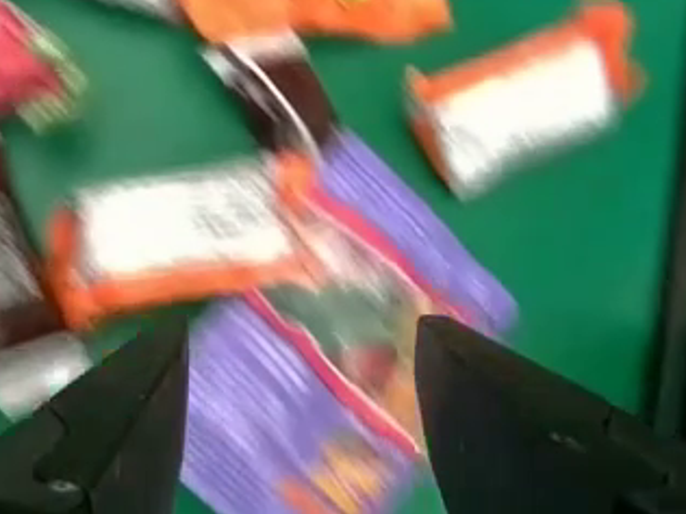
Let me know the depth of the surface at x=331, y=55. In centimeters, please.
Its depth is about 21.7 cm.
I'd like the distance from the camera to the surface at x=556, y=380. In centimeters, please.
Roughly 8.6 cm.
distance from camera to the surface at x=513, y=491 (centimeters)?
The camera is 7.9 cm from the surface at x=513, y=491.
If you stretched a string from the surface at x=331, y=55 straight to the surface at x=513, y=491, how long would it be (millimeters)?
Looks like 165 mm.
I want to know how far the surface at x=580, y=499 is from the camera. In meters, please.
About 0.067 m from the camera.
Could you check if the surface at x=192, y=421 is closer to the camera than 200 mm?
Yes.
